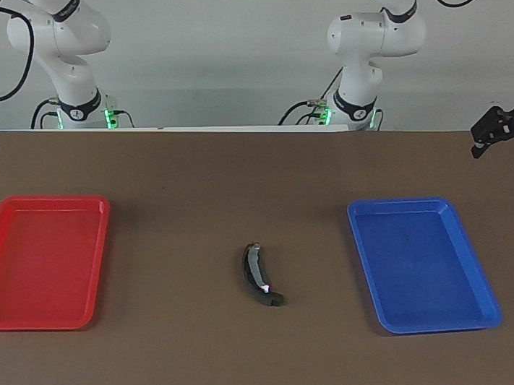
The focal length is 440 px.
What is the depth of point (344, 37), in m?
1.117
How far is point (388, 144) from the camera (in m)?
1.225
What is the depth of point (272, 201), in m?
1.109
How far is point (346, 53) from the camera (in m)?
1.147
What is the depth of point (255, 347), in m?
0.896
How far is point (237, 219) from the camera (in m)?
1.077
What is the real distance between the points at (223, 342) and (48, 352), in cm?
34.6
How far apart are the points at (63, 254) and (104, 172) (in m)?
0.255
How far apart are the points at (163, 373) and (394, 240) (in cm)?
60.5
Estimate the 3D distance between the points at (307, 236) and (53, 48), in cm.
78.3
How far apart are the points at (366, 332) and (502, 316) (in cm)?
29.2
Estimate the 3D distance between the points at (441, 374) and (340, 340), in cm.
19.9
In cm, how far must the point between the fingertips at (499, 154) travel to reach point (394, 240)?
33.0
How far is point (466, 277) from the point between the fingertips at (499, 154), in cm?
33.4
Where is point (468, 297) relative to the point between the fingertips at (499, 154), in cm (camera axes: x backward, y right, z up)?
-19.9, 5.6, -28.2
